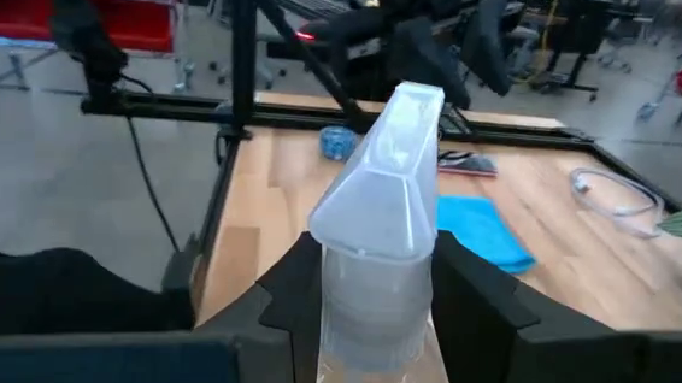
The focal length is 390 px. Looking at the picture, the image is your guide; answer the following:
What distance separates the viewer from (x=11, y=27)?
237.9cm

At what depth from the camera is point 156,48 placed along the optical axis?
8.310 ft

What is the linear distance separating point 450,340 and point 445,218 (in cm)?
48.7

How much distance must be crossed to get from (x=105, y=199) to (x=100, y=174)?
0.249m

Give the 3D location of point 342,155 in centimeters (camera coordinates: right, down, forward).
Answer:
(0.3, -6.0, 66.5)

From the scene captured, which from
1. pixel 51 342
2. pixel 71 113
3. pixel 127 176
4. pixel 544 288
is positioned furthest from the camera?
pixel 71 113

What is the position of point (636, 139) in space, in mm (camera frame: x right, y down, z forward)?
(2781, -493, 3635)

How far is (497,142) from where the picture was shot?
32.11 inches

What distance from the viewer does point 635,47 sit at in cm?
454.6

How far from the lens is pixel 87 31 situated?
0.612m

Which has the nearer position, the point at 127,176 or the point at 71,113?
the point at 127,176

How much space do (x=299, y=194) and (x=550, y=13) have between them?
488.2 cm

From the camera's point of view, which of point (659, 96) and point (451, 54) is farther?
point (659, 96)

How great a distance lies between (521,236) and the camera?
545 millimetres

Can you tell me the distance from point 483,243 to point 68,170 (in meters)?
2.229

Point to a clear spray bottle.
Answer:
(378, 245)

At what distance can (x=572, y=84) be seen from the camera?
4.770m

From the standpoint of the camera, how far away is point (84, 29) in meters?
0.609
